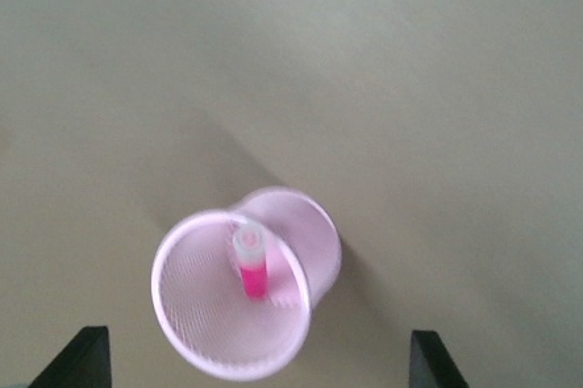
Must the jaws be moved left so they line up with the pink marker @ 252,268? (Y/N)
Y
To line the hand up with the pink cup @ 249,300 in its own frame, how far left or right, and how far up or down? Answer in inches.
left: 0.7 in, then down: 1.7 in
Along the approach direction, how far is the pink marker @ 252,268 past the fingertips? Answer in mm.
102 mm
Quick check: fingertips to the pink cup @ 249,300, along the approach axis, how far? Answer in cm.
17.6 cm
